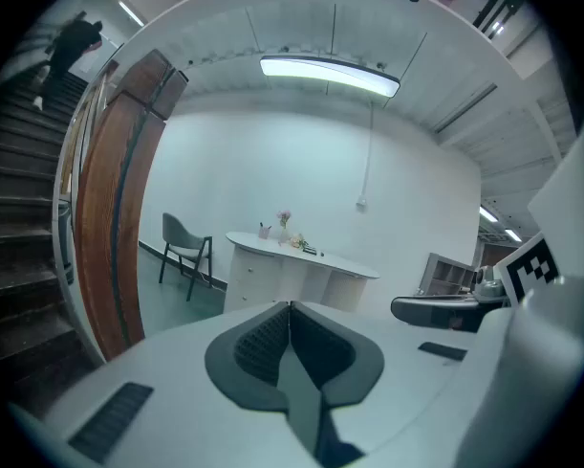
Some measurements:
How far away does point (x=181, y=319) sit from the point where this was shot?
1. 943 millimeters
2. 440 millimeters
1. 943 millimeters
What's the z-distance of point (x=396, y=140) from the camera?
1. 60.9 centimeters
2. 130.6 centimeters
2. 130.6 centimeters
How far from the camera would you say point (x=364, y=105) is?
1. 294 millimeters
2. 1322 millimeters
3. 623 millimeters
2. 1322 millimeters
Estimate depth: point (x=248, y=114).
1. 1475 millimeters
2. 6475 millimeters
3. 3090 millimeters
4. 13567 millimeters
1. 1475 millimeters
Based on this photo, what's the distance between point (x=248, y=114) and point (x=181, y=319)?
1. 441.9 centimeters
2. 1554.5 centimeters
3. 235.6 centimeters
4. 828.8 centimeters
3. 235.6 centimeters
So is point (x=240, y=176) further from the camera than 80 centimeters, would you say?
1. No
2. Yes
2. Yes
